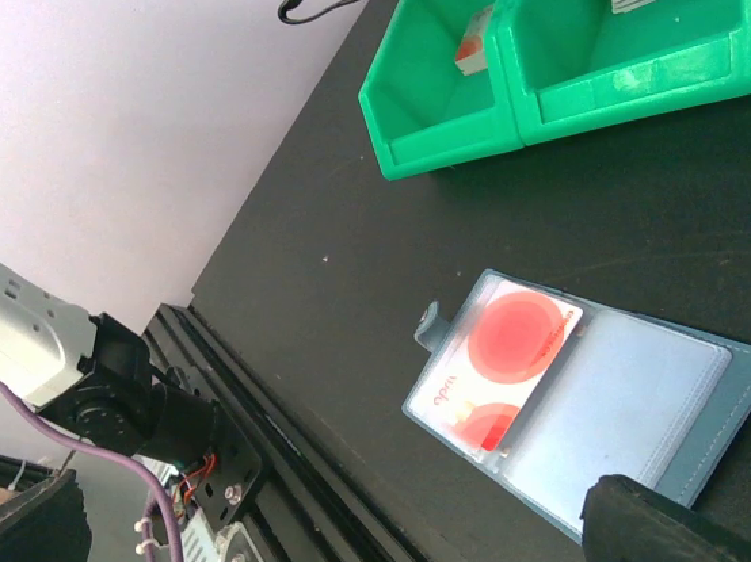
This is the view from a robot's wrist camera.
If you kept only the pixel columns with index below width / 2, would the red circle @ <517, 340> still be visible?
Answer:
no
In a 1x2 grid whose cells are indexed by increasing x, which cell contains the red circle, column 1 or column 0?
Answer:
column 1
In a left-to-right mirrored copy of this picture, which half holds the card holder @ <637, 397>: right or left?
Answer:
left
